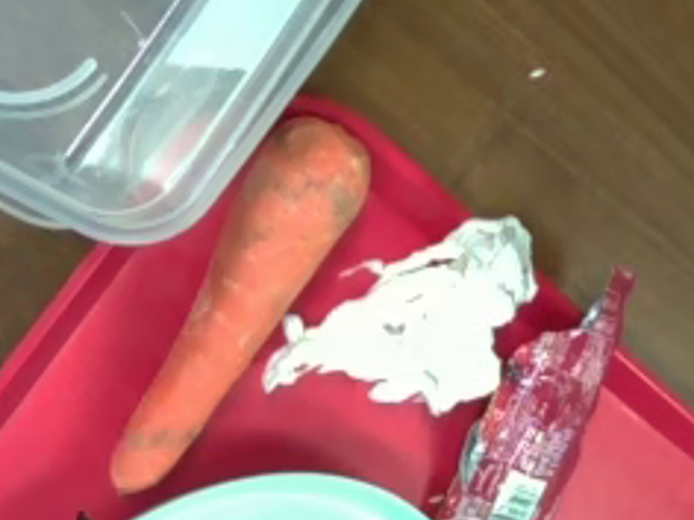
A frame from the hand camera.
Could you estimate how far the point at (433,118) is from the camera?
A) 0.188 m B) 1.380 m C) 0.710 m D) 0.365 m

D

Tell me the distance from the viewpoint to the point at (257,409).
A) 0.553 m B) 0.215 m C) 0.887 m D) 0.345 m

D

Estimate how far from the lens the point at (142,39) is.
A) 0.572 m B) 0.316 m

B

